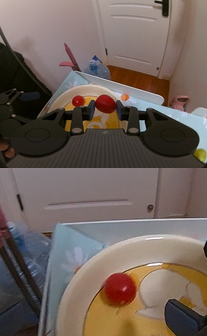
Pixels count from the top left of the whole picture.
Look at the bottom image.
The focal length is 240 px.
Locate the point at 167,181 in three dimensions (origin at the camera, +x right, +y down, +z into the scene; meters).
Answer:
(0.343, -0.374, 1.201)

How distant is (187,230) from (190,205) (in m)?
1.104

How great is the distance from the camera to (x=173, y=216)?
138.8 centimetres

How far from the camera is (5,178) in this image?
3.700 feet

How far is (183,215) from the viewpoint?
1.385 m

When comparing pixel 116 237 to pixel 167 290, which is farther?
pixel 116 237

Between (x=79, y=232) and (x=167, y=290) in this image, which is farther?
(x=79, y=232)

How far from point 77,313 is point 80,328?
1.4 cm

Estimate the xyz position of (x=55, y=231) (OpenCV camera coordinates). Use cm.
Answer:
(-5.0, -2.1, 24.3)

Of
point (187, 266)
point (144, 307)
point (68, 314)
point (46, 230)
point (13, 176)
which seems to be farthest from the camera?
point (46, 230)

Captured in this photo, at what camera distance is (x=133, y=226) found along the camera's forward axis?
270 mm

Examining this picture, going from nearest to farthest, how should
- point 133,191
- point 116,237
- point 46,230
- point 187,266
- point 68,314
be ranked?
1. point 68,314
2. point 187,266
3. point 116,237
4. point 133,191
5. point 46,230

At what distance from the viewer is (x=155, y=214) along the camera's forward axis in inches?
53.83

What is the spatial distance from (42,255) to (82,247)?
1.858 feet

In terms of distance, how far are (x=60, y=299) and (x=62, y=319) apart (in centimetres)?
2.1

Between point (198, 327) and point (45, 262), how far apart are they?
72.7 cm

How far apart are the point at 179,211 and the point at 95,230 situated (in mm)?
1205

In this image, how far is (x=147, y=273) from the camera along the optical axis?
0.256m

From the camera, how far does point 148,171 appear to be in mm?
1155

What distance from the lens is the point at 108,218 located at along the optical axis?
4.541ft

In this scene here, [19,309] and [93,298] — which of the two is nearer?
[19,309]

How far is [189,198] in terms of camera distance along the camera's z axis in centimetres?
127.1

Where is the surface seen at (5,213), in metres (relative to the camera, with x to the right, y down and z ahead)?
(-0.531, -0.210, 1.196)
